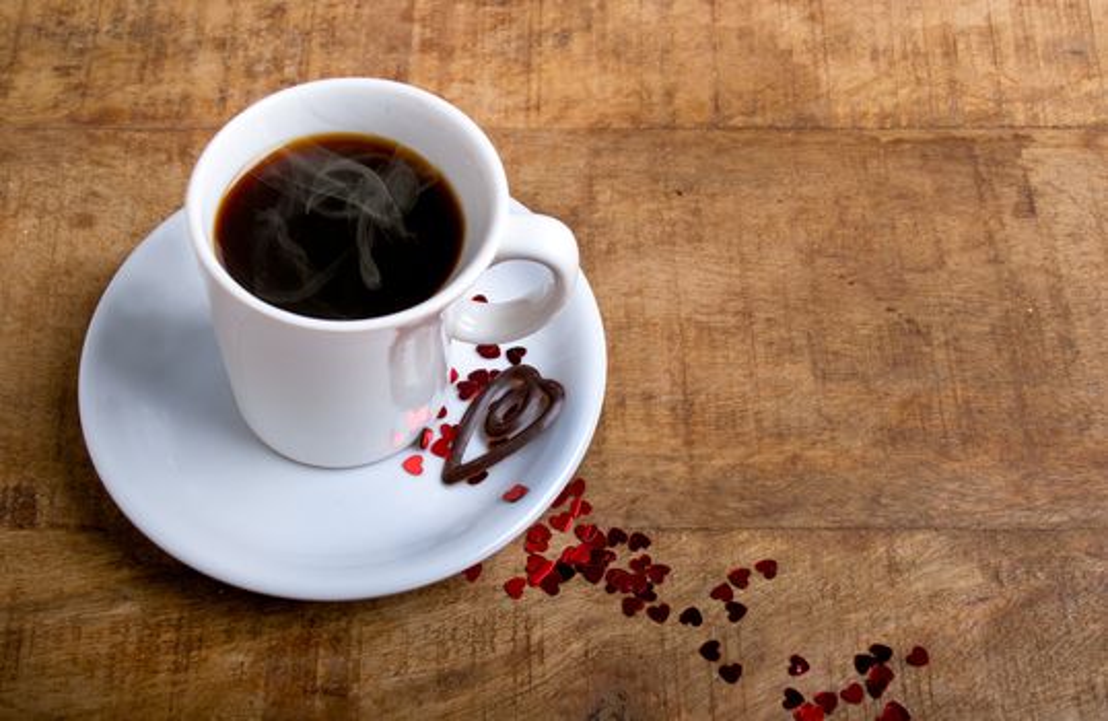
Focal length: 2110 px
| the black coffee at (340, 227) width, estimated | 64 mm |
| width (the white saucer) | 134 mm |
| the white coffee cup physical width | 97 mm |
